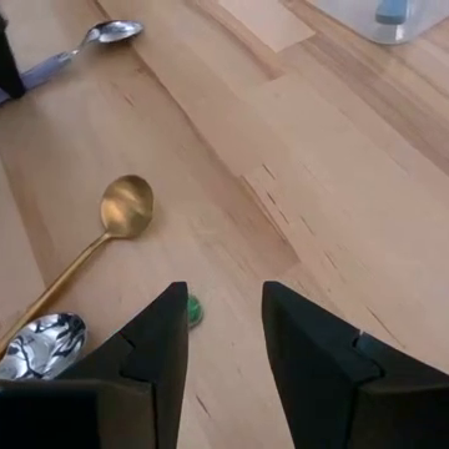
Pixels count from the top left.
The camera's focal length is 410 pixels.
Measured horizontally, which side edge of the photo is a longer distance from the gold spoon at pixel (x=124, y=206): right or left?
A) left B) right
B
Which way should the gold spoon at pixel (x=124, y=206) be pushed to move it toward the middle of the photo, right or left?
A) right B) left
A
